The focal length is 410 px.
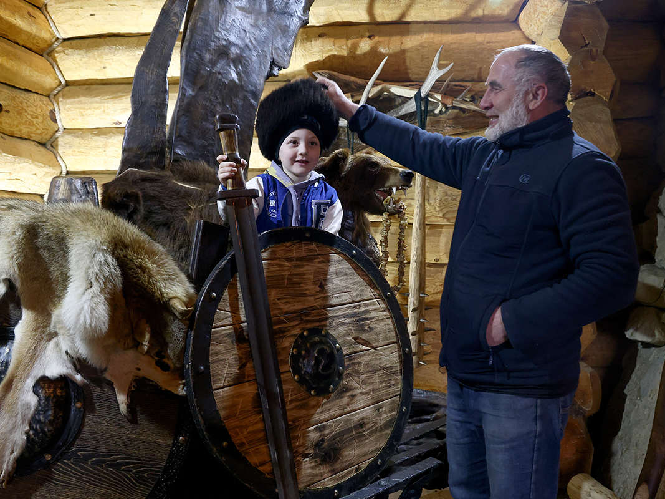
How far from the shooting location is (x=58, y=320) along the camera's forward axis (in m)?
1.04

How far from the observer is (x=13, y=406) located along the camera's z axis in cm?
101

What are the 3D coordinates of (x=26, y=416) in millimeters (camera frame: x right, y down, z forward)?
(-756, 412, 1016)

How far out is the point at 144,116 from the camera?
6.22 ft

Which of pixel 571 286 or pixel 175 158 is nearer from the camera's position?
pixel 571 286

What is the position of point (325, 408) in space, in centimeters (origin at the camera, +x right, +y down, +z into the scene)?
(-2, 49, 127)

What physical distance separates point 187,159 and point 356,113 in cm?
79

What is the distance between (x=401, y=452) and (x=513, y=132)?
4.48 ft

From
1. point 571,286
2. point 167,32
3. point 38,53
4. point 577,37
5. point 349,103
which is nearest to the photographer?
point 571,286

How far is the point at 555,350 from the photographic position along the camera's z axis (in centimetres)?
115

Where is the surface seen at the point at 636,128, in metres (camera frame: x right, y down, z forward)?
(2.29, -0.91, 3.09)

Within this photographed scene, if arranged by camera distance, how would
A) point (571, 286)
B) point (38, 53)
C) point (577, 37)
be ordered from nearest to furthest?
point (571, 286)
point (577, 37)
point (38, 53)

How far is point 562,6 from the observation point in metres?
2.72

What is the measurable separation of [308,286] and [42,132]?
11.7 feet

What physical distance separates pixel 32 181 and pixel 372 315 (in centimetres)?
343

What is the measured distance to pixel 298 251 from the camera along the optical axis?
51.5 inches

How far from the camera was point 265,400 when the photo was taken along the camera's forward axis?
1.13 meters

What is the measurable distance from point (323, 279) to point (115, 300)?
1.98 ft

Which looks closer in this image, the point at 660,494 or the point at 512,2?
the point at 660,494

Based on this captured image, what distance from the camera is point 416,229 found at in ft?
10.4

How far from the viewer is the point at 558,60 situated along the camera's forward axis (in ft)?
3.86

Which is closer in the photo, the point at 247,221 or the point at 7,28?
the point at 247,221

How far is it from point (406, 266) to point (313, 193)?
205 cm
